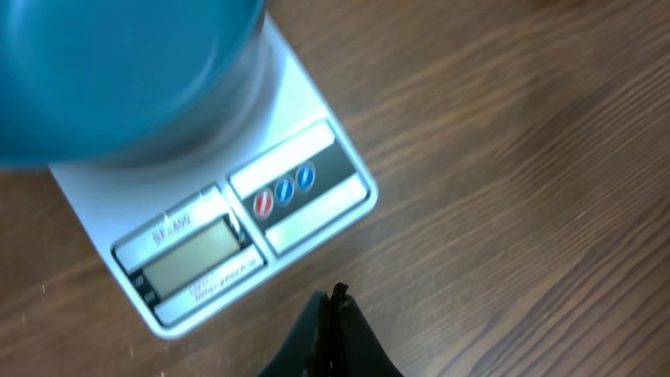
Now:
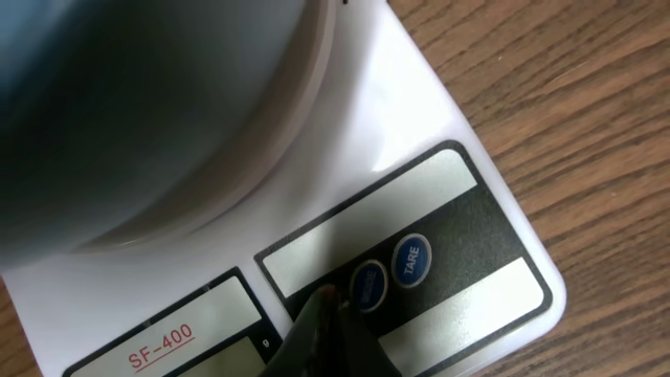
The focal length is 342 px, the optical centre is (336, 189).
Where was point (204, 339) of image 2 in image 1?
[197, 223]
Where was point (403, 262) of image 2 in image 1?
[301, 179]
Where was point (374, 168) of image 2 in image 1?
[288, 132]
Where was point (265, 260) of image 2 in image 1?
[231, 176]
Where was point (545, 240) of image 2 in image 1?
[373, 172]
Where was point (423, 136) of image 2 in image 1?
[310, 117]
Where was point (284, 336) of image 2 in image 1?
[242, 219]
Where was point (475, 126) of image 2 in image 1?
[340, 116]
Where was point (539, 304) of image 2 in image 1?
[364, 196]
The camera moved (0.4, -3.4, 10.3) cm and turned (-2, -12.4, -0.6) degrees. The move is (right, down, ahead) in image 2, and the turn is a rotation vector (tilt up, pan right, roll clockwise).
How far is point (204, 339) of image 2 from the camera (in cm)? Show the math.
Match in image 1: (197, 223)
Lens distortion: small
Without the rotation = (197, 223) rotated by (2, 12.4, 0.6) degrees = (277, 208)
Parallax in y = 208 - 339 = -131 px
Pixels from centre = 208 - 189 = 19 px
Depth = (focal length * move down - pixels from centre * move ahead) / parallax = (342 * (-3.4) - 19 * 10.3) / (-131) = (-1162.8 - 195.7) / (-131) = -1358.5 / (-131) = 10.4 cm
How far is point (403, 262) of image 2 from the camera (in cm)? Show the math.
Match in image 1: (301, 179)
Lens distortion: small
Without the rotation = (301, 179) rotated by (2, 12.4, 0.6) degrees = (375, 167)
Parallax in y = 167 - 262 = -95 px
Pixels from centre = 167 - 189 = -22 px
Depth = (focal length * move down - pixels from centre * move ahead) / parallax = (342 * (-3.4) - (-22) * 10.3) / (-95) = (-1162.8 - (-226.6)) / (-95) = -936.2 / (-95) = 9.9 cm
